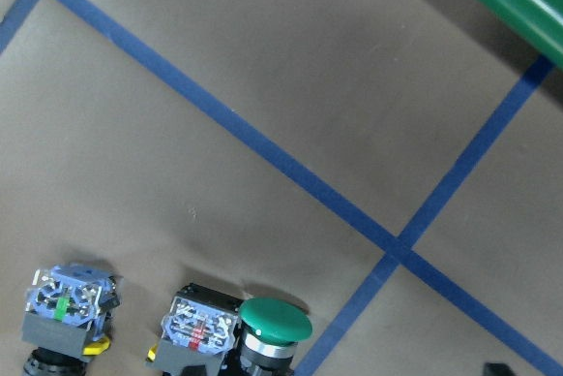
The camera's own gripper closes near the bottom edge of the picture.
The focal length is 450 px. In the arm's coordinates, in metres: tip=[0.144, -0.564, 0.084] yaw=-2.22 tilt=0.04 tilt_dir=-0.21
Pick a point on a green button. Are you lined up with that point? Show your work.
Green button: at (278, 323)
Spot straight below the gripper: (337, 304)
Offset right in the image ≈ -0.029 m
Offset up in the image ≈ 0.000 m
Image right, in the arm's axes = (cos(yaw), sin(yaw)) = (cos(-2.22), sin(-2.22)) = (-0.605, -0.797)
Image up, in the arm's axes = (-sin(yaw), cos(yaw)) = (0.797, -0.605)
Move = offset right * image right + offset up * image up = -0.029 * (-0.605, -0.797) + 0.000 * (0.797, -0.605) = (0.018, 0.023) m
New position = tip + move = (0.144, -0.564) + (0.018, 0.023) = (0.162, -0.541) m
Distance to move = sqrt(0.018^2 + 0.023^2) = 0.029 m
Lined up (within 0.02 m)? 0.029 >= 0.02, so no
